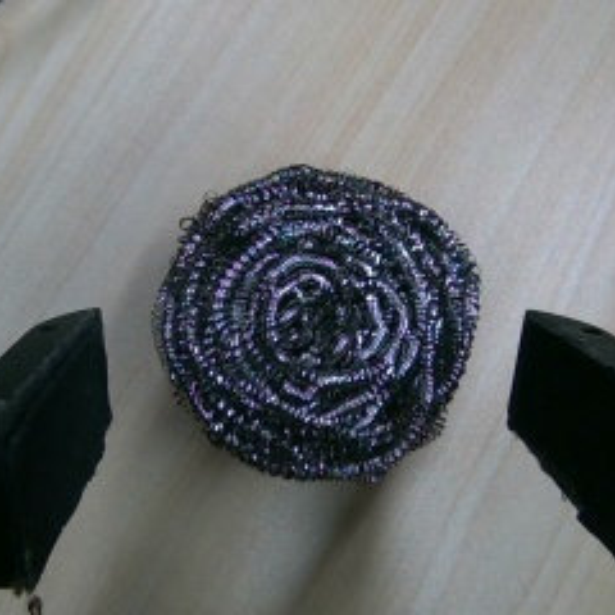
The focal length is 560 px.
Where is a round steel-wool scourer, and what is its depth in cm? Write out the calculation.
Position in the image: (319, 301)
Edge pixels: (169, 271), (456, 376)
Apparent size = sqrt((456 - 169)**2 + (376 - 271)**2) = 306 px
Actual size ~ 5.3 cm
Distance from the camera = focal length * actual size / apparent size = 560 * 5.3 / 306 = 9.7 cm
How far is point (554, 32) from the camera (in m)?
0.15
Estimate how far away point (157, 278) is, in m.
0.13
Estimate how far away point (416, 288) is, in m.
0.10
